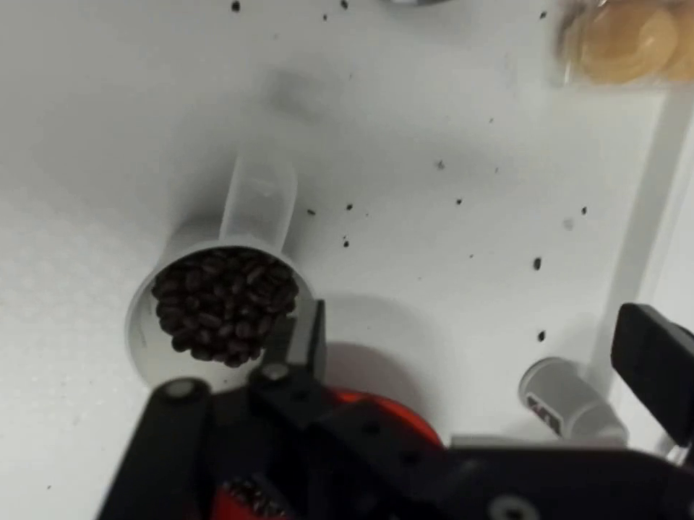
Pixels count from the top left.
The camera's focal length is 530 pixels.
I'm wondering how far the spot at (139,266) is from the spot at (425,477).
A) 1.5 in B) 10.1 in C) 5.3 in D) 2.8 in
B) 10.1 in
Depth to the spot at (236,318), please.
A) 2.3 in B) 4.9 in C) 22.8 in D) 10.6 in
D) 10.6 in
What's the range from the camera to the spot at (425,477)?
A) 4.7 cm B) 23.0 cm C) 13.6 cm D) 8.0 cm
D) 8.0 cm
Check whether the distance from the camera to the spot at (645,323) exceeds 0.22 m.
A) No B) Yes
A) No
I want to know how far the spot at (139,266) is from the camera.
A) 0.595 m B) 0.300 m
B) 0.300 m
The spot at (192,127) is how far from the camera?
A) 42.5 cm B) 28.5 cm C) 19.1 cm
B) 28.5 cm
